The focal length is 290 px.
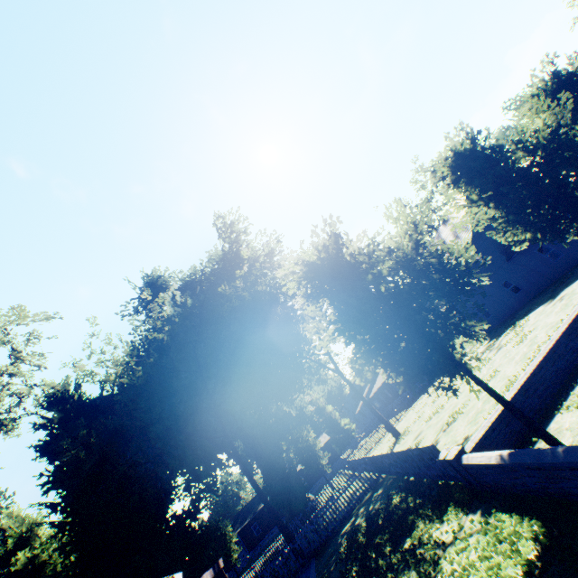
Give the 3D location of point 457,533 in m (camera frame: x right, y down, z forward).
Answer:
(3.93, 5.70, 6.74)

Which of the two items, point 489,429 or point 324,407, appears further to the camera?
point 324,407

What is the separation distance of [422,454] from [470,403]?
6.83 m

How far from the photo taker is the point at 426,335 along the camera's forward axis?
7.18m

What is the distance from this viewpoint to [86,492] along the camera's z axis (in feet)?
73.4

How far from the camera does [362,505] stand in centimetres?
1619

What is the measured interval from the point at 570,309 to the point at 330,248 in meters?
13.2

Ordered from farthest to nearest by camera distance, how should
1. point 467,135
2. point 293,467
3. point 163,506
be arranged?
point 163,506
point 293,467
point 467,135

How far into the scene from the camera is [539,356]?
344 inches

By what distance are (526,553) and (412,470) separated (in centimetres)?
793

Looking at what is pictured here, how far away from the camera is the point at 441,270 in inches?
281

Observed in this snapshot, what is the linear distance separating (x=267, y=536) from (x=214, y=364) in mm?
41581

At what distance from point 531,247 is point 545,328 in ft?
38.0

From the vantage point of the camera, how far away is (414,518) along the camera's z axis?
360 inches

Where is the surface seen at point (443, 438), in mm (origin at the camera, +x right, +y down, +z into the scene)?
(7298, 7043, 13617)

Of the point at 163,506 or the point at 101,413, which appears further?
the point at 101,413

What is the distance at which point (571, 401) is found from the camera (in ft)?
23.7

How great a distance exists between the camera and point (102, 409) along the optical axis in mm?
28000

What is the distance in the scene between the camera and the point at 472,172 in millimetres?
10016

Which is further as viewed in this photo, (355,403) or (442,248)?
(355,403)

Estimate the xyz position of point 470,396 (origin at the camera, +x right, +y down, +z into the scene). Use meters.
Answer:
(9.99, 5.90, 15.94)

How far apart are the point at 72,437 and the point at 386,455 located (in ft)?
86.9

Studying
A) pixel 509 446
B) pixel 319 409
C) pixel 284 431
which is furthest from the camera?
pixel 284 431
